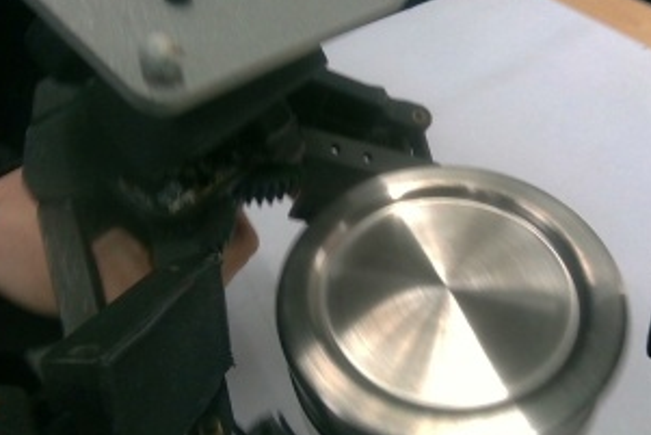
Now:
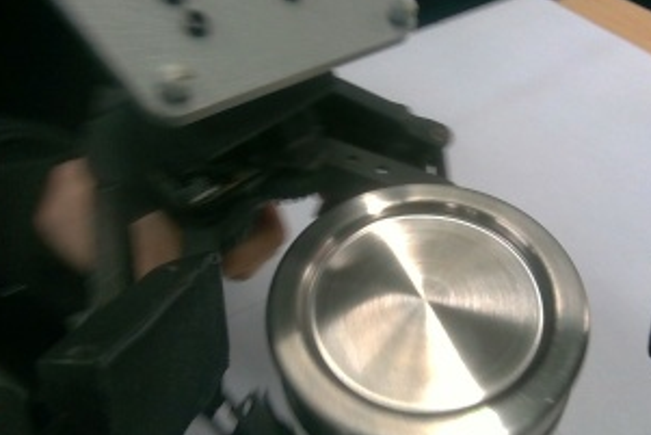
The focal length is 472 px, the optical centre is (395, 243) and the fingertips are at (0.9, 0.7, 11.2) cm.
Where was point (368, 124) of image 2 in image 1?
[345, 111]
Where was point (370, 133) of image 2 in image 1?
[348, 120]
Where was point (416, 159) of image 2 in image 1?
[398, 145]
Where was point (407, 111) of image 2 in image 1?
[386, 95]
